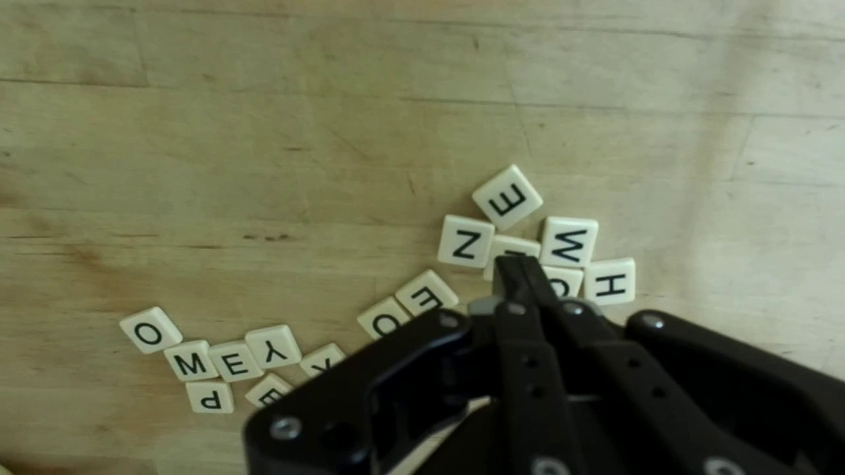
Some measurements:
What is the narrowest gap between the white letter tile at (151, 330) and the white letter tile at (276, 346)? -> 0.029 meters.
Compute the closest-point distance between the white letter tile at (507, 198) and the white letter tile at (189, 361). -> 0.130 meters.
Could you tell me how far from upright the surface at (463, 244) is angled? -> 90°.
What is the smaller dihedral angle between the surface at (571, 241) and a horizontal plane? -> 2°.
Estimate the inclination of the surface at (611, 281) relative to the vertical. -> 88°.
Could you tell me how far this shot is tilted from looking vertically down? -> 28°.
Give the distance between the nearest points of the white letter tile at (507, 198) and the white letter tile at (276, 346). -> 0.096 meters.
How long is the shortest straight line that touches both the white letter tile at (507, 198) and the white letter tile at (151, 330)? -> 0.137 meters.
